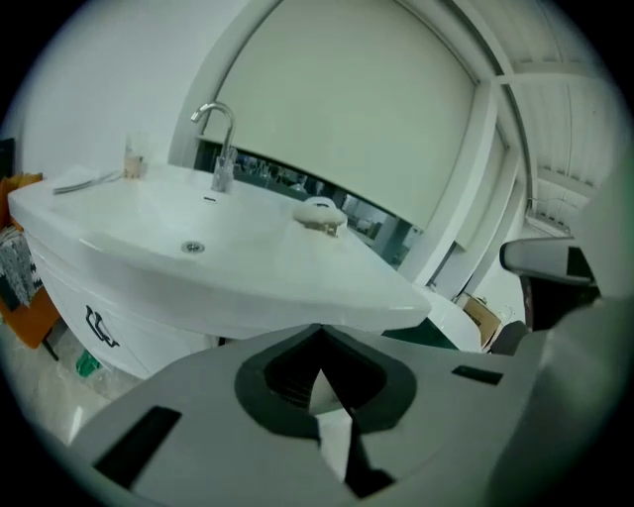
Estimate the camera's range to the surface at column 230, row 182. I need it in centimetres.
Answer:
Depth: 40.7 cm.
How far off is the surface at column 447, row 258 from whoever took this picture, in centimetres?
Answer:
Looks like 161.1 cm.
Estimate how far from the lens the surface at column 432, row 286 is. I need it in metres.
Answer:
Around 1.561 m.
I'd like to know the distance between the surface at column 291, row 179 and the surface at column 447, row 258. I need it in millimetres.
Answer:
Around 2107 mm.
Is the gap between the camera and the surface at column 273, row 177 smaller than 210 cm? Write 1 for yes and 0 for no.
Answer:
1
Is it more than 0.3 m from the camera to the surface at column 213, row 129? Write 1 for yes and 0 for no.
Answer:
1
